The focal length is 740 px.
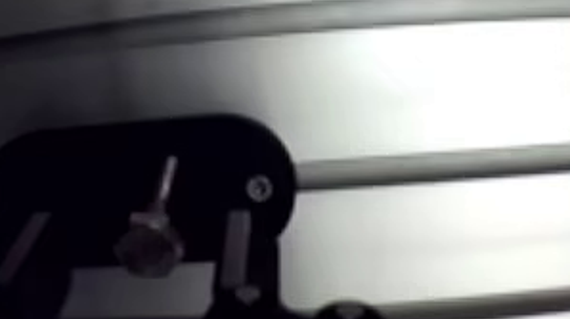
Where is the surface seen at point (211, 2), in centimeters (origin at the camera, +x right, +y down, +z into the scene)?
(-2.2, -4.8, 22.1)

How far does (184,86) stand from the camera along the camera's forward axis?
0.23 m

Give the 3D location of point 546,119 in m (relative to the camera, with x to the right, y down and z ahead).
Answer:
(0.083, -0.013, 0.223)

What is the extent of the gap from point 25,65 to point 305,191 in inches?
3.94

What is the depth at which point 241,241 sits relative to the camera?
0.523 ft

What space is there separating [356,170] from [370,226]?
1.8 cm

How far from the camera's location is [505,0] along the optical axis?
221mm

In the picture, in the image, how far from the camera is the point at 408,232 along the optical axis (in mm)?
234

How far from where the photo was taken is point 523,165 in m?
0.23

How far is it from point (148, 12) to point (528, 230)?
141 millimetres

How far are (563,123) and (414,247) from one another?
0.06 m

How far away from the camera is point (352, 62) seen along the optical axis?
0.22 m

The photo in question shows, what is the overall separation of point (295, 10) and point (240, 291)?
0.12 meters

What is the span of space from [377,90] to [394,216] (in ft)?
0.13

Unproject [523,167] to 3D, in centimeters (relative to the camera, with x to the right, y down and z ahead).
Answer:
(7.8, 0.2, 23.3)

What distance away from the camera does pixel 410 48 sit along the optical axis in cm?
22.1

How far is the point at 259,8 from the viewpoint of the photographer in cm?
22.3

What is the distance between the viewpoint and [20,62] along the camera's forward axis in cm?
22.9
